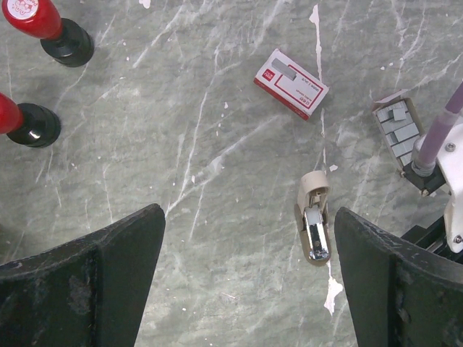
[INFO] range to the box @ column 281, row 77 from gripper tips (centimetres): 20.2
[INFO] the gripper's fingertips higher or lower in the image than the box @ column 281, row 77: lower
